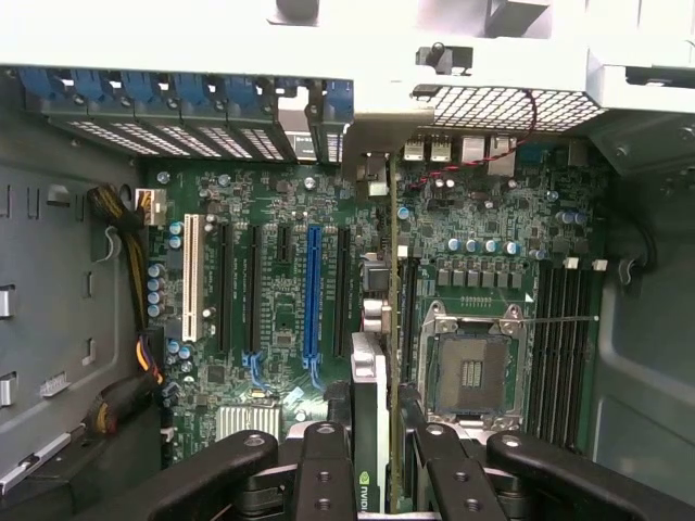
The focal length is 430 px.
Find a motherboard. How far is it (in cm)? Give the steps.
Location: (272, 259)
Opposite edges: (148, 311), (591, 290)
Apparent size = sqrt((591 - 148)^2 + (311 - 290)^2) = 443 px
Real size ≈ 30.9 cm
Distance from the camera = focal length * real size / apparent size = 430 * 30.9 / 443 = 30.0 cm
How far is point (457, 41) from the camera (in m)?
0.15
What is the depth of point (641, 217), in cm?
27.0
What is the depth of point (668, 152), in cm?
20.7
